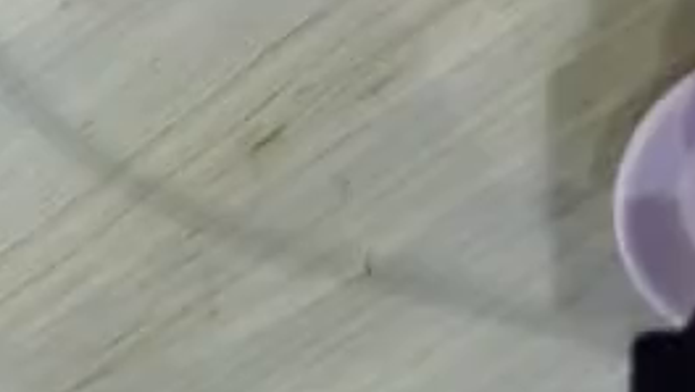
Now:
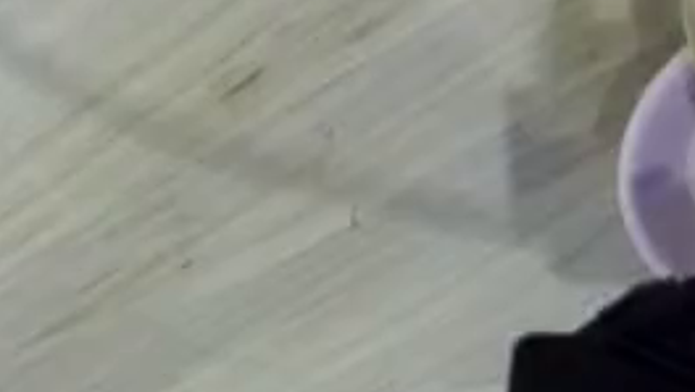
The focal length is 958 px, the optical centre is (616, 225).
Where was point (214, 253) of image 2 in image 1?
[239, 302]
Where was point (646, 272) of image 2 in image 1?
[646, 309]
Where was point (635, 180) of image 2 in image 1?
[630, 220]
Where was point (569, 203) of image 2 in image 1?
[571, 244]
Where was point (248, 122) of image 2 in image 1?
[272, 175]
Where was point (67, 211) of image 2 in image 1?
[104, 265]
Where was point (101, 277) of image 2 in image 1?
[134, 328]
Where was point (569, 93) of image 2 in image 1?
[567, 139]
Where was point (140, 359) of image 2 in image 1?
out of view
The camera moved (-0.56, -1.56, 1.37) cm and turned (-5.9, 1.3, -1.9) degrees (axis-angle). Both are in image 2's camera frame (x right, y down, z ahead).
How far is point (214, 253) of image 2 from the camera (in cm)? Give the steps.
Match in image 1: (239, 302)
Lens distortion: small
Without the rotation = (239, 302) rotated by (5.9, -1.3, 1.9) degrees = (214, 190)
Disparity in y = 190 - 253 = -63 px
Pixels from centre = 190 - 225 = -35 px
Depth = (focal length × move down - pixels from centre × move ahead) / disparity = (958 × (-1.56) - (-35) × 1.37) / (-63) = (-1494.48 - (-47.95)) / (-63) = -1446.53 / (-63) = 23.0 cm
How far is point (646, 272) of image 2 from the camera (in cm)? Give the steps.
Match in image 1: (646, 309)
Lens distortion: small
Without the rotation = (646, 309) rotated by (5.9, -1.3, 1.9) degrees = (623, 211)
Disparity in y = 211 - 272 = -61 px
Pixels from centre = 211 - 225 = -14 px
Depth = (focal length × move down - pixels from centre × move ahead) / disparity = (958 × (-1.56) - (-14) × 1.37) / (-61) = (-1494.48 - (-19.18)) / (-61) = -1475.3 / (-61) = 24.2 cm
